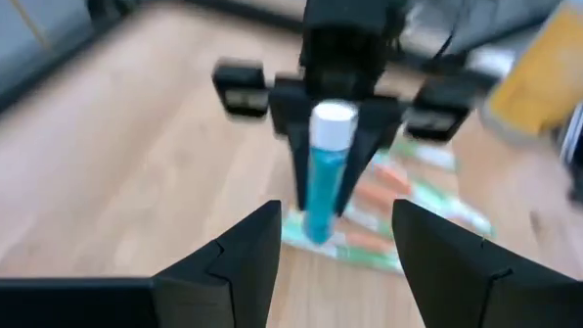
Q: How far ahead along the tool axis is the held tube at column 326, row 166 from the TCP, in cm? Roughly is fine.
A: 7 centimetres
